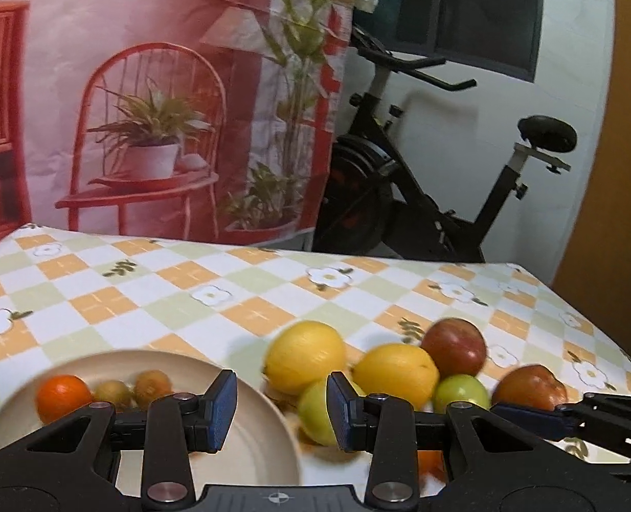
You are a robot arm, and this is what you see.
farther of point (136, 240) and point (527, 44) = point (527, 44)
range to point (344, 136) = 143.1cm
distance from camera to point (337, 135) = 146.8cm
